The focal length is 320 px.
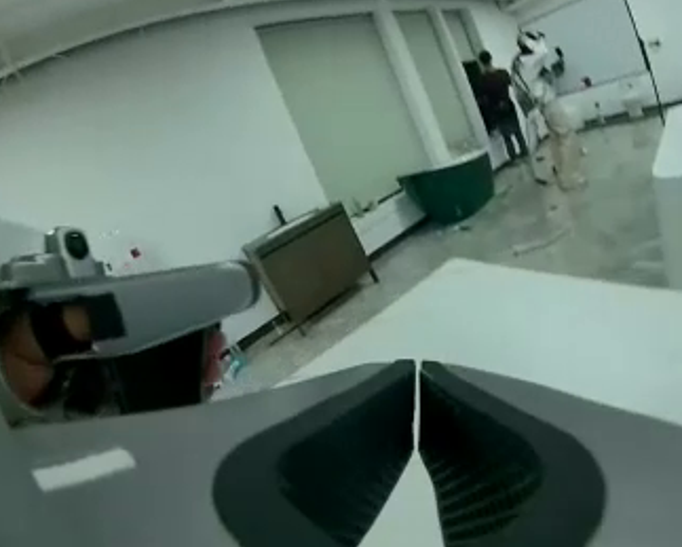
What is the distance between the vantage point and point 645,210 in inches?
63.08

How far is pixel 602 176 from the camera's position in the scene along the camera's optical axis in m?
2.365

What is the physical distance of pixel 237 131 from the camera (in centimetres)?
275.3

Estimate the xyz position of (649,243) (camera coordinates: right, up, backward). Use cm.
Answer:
(183.1, 9.4, -135.8)

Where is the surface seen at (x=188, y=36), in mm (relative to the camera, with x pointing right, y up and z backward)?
(-1512, 2019, -2403)

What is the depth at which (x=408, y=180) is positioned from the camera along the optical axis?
3.251 m

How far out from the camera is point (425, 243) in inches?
124.75

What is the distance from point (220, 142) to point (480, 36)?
4.199m

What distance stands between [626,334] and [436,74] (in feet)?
14.935

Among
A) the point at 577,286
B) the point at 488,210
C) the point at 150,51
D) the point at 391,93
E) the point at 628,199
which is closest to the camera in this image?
the point at 577,286

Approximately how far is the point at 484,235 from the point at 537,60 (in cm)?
182.3

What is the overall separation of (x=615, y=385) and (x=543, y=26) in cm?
381.3

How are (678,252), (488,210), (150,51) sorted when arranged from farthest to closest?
1. (488,210)
2. (150,51)
3. (678,252)

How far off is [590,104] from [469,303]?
576.9cm

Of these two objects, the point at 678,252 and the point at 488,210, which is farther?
the point at 488,210

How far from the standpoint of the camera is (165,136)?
2.521 meters

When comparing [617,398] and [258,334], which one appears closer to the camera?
[617,398]

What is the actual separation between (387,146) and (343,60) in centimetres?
116.2

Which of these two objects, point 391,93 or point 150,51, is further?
point 391,93

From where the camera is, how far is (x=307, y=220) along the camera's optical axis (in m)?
2.546

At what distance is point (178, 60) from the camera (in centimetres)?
241.7

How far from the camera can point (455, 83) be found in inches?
152.92

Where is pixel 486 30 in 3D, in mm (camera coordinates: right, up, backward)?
(2191, 3914, -3823)
